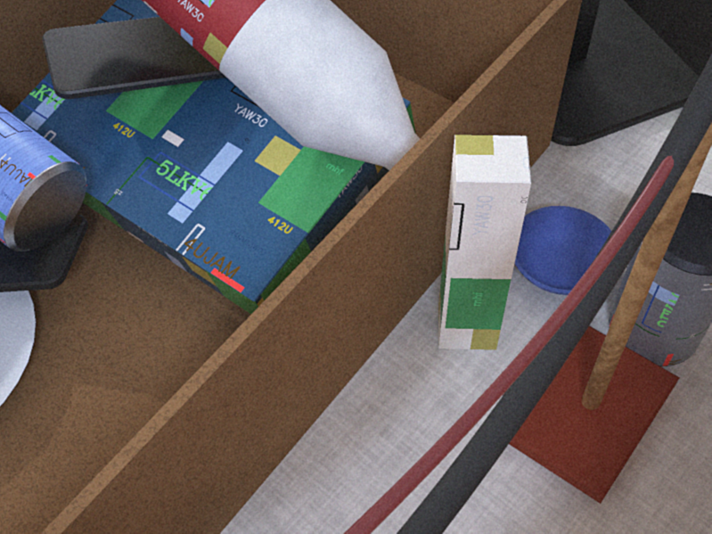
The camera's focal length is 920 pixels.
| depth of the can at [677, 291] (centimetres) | 58 |
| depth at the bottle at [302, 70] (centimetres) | 61 |
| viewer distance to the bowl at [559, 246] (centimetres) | 72 |
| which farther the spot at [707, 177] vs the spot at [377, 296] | spot at [707, 177] |
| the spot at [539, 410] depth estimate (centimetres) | 63 |
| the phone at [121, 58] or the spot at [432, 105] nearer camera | phone at [121, 58] |
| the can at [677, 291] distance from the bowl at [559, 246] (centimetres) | 15 |
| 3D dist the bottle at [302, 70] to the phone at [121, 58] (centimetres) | 17 |
